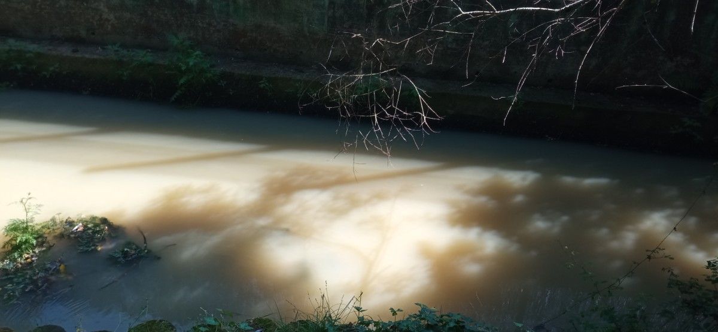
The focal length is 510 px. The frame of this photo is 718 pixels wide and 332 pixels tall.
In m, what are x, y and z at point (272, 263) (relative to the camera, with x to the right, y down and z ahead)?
(-0.70, 0.79, 4.19)

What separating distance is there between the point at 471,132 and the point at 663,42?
8.29 feet

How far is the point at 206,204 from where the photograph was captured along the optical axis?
16.0 feet

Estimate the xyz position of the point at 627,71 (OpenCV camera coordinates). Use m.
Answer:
(3.37, -1.18, 6.46)

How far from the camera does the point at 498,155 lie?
6027 mm

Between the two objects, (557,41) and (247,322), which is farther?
(557,41)

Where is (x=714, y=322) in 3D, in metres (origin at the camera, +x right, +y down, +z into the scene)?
(2.41, 1.06, 3.48)

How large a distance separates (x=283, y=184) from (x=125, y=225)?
1519 mm

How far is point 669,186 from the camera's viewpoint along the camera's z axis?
18.0 feet

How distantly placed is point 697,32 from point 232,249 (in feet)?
19.4

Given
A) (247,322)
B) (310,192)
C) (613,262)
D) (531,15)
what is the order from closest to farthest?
(247,322) < (613,262) < (310,192) < (531,15)

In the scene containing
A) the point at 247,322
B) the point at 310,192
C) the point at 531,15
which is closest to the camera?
the point at 247,322

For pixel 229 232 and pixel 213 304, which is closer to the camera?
pixel 213 304

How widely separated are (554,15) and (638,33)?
109 cm

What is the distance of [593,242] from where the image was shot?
4.58 meters

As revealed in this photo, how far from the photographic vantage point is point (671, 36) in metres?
6.22

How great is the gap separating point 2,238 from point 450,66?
5.20m

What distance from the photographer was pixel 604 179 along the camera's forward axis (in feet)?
18.3

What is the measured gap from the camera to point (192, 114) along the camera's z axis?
6641 mm

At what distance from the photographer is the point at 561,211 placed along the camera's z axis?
5.00 meters

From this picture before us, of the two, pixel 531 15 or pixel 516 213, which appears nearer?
pixel 516 213

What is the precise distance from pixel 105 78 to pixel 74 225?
122 inches

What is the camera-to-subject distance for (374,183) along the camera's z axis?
17.5ft
